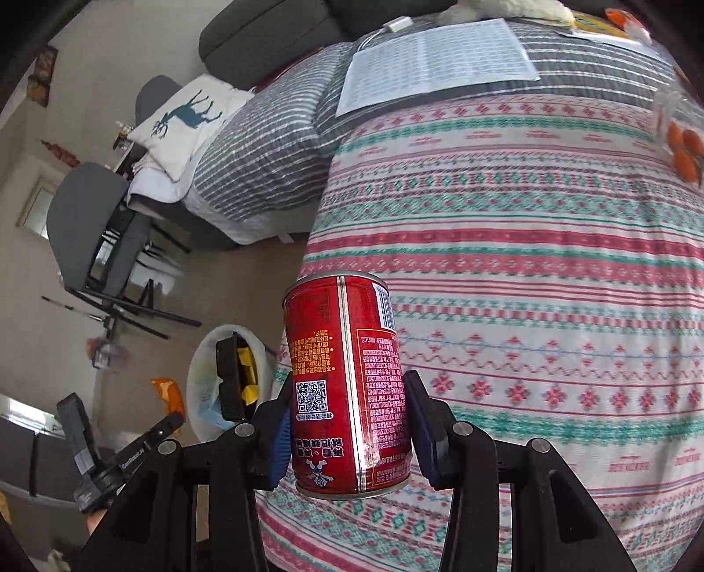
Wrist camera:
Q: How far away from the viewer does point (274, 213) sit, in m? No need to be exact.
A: about 0.65 meters
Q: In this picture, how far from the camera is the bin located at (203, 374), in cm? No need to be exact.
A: about 39 centimeters
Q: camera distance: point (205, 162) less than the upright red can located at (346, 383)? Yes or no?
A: no
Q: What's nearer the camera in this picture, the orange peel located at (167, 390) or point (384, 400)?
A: point (384, 400)
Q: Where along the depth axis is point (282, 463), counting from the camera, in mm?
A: about 75 millimeters
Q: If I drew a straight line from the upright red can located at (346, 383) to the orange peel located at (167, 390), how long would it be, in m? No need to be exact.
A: about 0.30 meters
